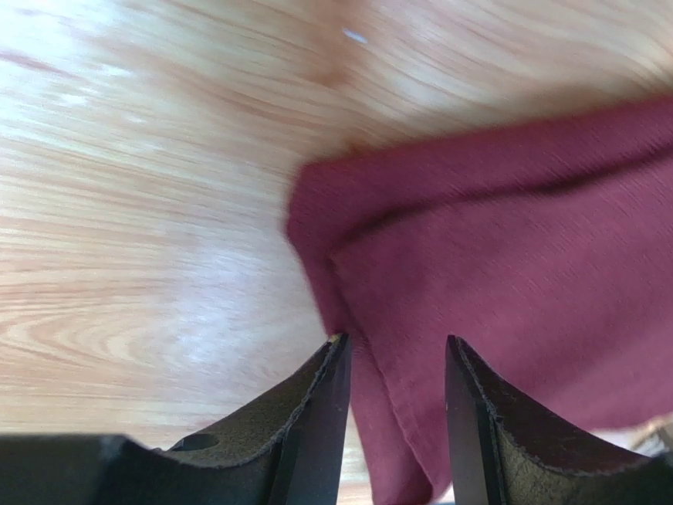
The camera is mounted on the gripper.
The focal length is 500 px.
Input: Figure out the distance from the fingertips to the cloth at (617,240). Use cm.
Output: 8.4 cm
